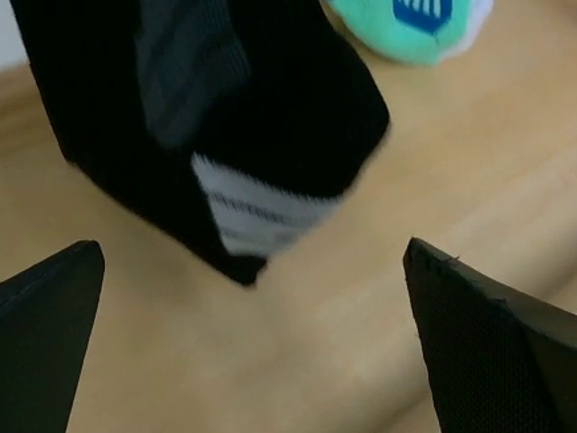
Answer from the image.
Input: To push the mint-green sock at [403, 0] toward the gripper, which side of it should your hand go on, left or right, as seen from the camera?
Output: right
Input: To separate the mint-green sock at [403, 0] from the gripper, is it good advice to move the mint-green sock at [403, 0] toward the camera image's left?
Output: no
